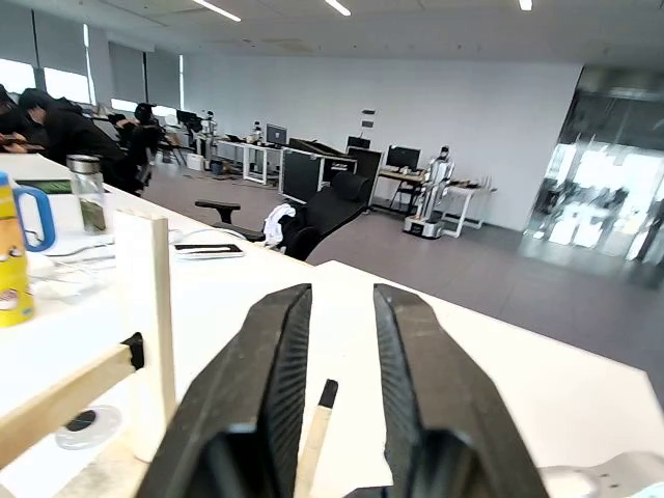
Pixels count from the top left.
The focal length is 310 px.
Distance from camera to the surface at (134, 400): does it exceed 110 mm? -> yep
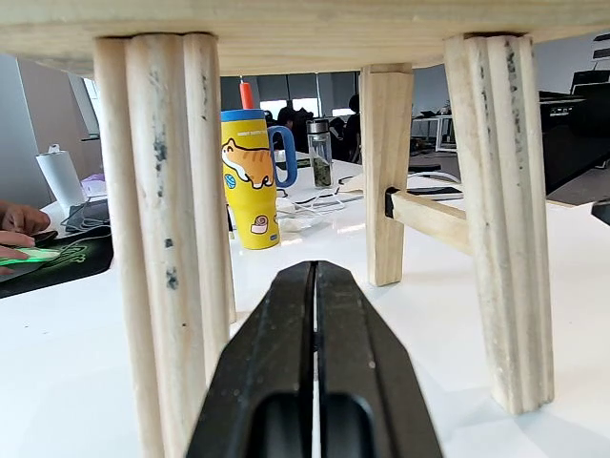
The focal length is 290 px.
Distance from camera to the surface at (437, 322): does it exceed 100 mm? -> yep
